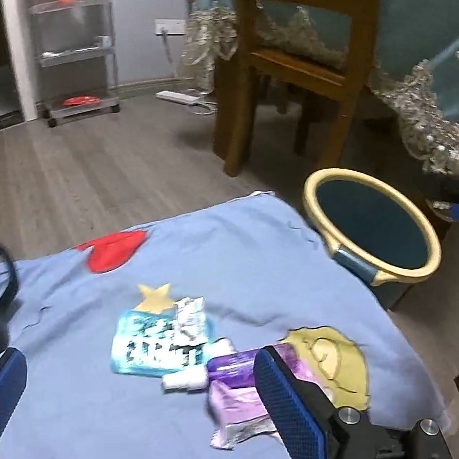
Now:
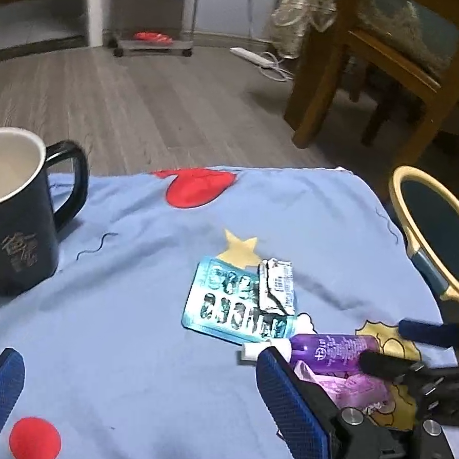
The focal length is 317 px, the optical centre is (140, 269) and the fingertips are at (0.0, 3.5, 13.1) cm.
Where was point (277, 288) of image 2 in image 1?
[189, 323]
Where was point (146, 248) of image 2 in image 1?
[74, 314]
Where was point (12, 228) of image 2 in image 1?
out of view
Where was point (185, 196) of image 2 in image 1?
[103, 261]
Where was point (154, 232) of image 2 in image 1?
[80, 299]
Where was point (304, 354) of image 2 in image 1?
[219, 374]
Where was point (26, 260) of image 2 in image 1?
out of view
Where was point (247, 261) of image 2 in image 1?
[163, 306]
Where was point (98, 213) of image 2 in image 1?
[34, 292]
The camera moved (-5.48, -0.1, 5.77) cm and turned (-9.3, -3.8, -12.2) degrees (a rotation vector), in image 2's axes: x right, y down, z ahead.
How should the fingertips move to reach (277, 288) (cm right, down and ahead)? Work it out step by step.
Match in image 1: (189, 323)
Lens distortion: too large to triangulate
Depth by eye ≈ 25.4 cm
Right of the camera ≈ 11.8 cm
Down from the camera ≈ 1.6 cm
From the fingertips = (right, down, depth) - fingertips = (11.8, 1.6, 25.4) - (0.0, 3.5, 13.1) = (11.8, -1.9, 12.3) cm
Is that point where the fingertips would close? no
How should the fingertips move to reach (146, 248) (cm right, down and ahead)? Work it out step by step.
Match in image 1: (74, 314)
Lens distortion: small
Corrected for the turn = (74, 314) rotated by (9.3, 3.8, 12.2) degrees = (93, 250)
Disparity in x = 93 - 146 = -53 px
Pixels from centre = 93 - 140 = -47 px
Depth = (focal length · move right - pixels from centre · move ahead) / disparity = (317 · (-5.48) - (-47) · 5.77) / (-53) = (-1737.16 - (-271.19)) / (-53) = -1465.97 / (-53) = 27.7 cm
Right of the camera = (x - centre x) · depth / focal length = (146 - 140) · 27.7 / 317 = 0.5 cm
Down from the camera = (y - centre y) · depth / focal length = (248 - 269) · 27.7 / 317 = -1.8 cm
From the fingertips = (right, down, depth) - fingertips = (0.5, -1.8, 27.7) - (0.0, 3.5, 13.1) = (0.5, -5.3, 14.6) cm
Is that point where the fingertips would close? no
